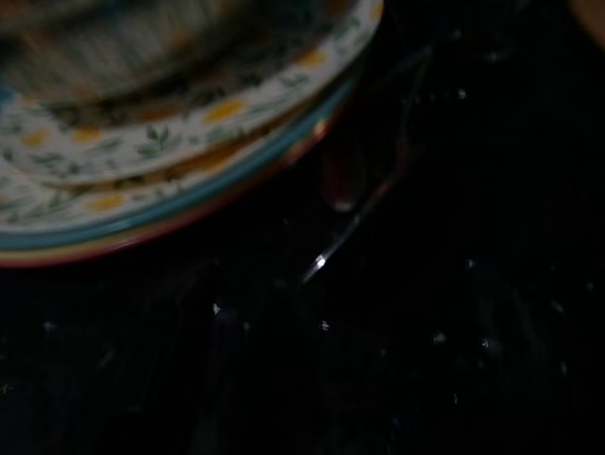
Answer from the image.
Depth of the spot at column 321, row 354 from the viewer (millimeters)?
About 111 millimeters

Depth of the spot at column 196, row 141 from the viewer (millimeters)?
About 163 millimeters

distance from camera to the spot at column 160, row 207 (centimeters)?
About 14.6 centimeters

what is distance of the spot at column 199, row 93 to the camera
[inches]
About 7.6 inches

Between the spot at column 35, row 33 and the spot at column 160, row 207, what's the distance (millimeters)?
About 78 millimeters

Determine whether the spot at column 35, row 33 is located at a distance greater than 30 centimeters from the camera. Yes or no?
No

